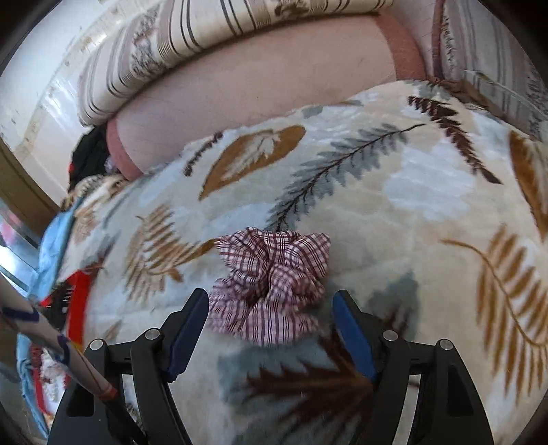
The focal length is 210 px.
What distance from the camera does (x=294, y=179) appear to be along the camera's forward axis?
0.686ft

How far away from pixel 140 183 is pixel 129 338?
0.33m

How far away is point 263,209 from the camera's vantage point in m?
0.20

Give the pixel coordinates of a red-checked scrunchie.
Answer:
[271, 284]

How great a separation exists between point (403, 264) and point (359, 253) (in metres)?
0.04

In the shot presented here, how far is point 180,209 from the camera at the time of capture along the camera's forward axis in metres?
0.25

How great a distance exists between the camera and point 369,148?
0.20 m

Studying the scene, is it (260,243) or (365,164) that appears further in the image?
(365,164)

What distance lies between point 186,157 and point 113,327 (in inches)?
12.32

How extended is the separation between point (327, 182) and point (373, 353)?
6.26 inches

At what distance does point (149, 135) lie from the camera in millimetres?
379

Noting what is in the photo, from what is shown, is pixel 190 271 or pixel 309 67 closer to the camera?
pixel 190 271

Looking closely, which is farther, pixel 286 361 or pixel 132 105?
pixel 132 105

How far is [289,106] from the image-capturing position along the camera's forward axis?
34.2 cm

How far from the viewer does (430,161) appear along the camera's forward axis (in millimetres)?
158

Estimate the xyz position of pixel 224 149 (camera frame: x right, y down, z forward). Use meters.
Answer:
(-0.072, -0.136, 0.302)

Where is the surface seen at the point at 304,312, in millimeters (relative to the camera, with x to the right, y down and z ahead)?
(23, 52, 136)

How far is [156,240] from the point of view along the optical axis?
0.768 ft
